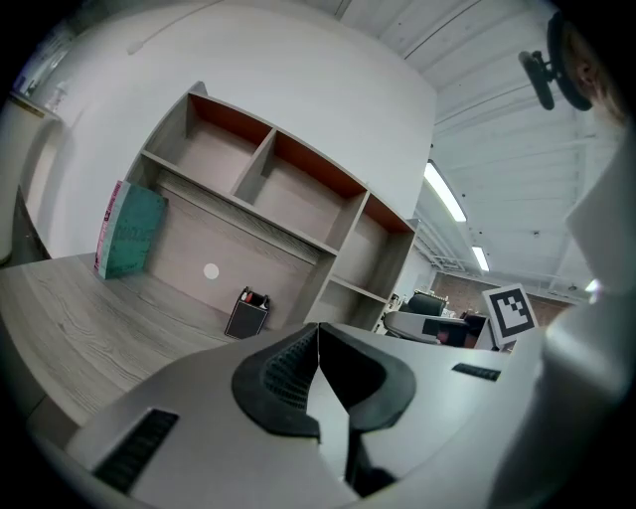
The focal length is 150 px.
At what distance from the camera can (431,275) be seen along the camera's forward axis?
4.72 metres

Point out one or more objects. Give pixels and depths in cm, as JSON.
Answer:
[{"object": "pen holder", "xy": [246, 312], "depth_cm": 35.5}]

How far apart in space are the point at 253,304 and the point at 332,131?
653mm

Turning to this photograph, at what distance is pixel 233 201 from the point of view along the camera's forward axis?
0.31m

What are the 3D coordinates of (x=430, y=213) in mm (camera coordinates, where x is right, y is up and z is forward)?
(2333, 820, 2611)

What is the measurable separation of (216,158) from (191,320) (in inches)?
19.11

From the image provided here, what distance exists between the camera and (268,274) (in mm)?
474

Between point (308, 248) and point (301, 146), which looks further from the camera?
point (308, 248)

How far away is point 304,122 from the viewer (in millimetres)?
446

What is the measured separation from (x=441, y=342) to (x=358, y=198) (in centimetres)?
41.6

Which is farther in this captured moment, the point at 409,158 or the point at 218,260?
the point at 409,158

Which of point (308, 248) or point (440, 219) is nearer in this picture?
point (308, 248)

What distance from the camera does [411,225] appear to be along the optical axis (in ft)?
1.72

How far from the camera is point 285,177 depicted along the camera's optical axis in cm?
45.7

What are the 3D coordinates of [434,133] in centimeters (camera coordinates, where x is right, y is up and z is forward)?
(138.0, 140.6, 121.1)

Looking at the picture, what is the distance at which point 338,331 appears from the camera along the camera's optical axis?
0.299ft

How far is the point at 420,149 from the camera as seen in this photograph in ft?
2.14

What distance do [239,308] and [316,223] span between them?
35.3 cm
